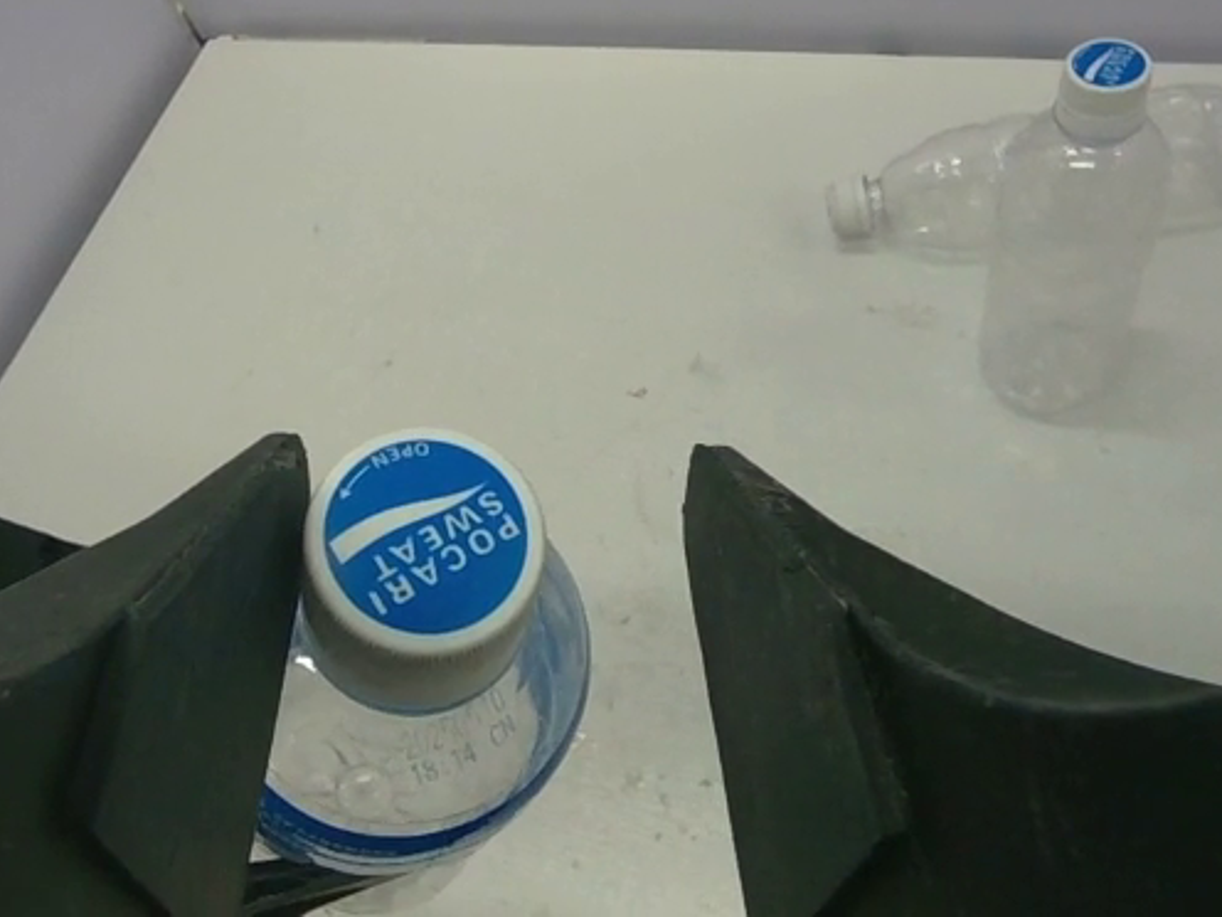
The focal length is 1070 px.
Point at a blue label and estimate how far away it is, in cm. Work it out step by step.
Position in the image: (432, 536)
Endpoints: (357, 467), (496, 606)
Span in the image = √((496 − 357)² + (606 − 467)²) = 197 px
Real span ≈ 2.5 cm
Distance = focal length × real span / span in the image = 1070 × 2.5 / 197 = 13.6 cm
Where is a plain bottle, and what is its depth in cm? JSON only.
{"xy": [1085, 163], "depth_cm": 41.7}
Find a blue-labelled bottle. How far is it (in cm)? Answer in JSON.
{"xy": [439, 644], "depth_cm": 12.6}
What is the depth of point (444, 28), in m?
0.83
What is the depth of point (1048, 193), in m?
0.43
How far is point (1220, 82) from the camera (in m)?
0.63
